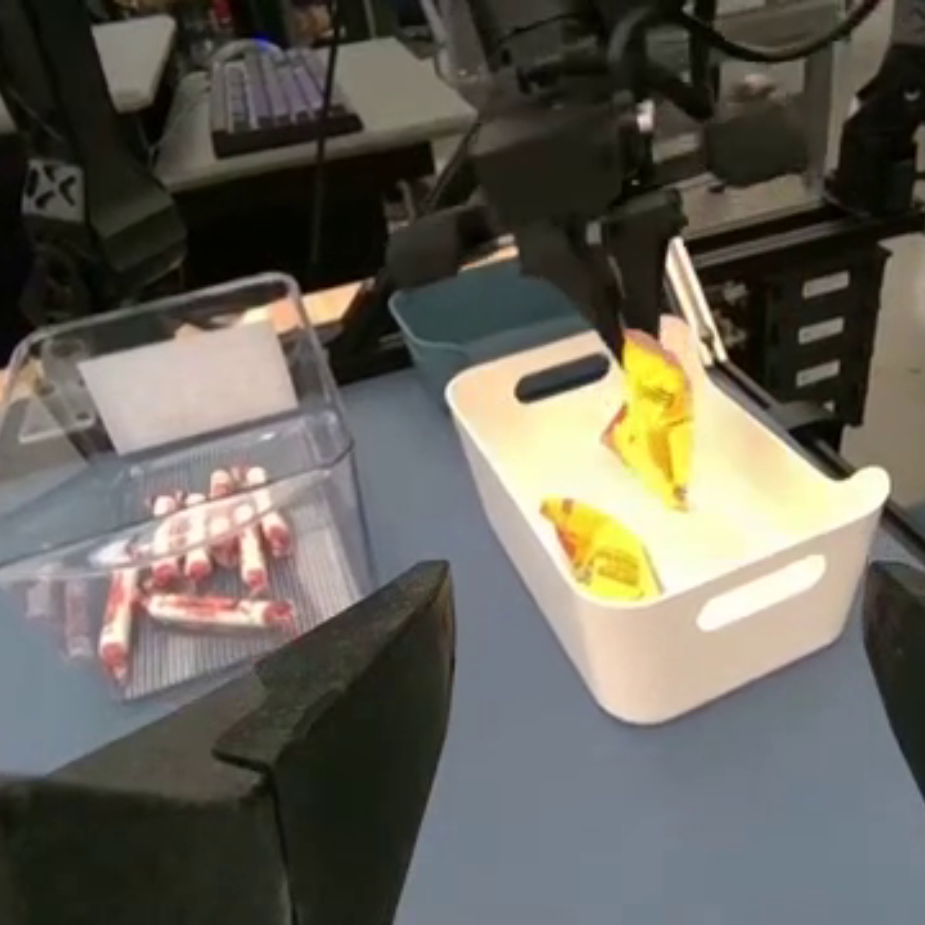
[request] Find the real distance, not the image one, between the teal tray seen at (479,314) and the yellow packet seen at (653,422).
A. 26.5 centimeters
B. 54.3 centimeters
[reply] A.
[request] Need the yellow packet seen at (653,422)'s length.
A. 6.8 centimeters
B. 4.3 centimeters
C. 16.9 centimeters
D. 10.7 centimeters
[reply] A.
[request] What depth would a depth sensor at the camera report for the teal tray seen at (479,314)?
A. 59.0 centimeters
B. 34.7 centimeters
[reply] A.
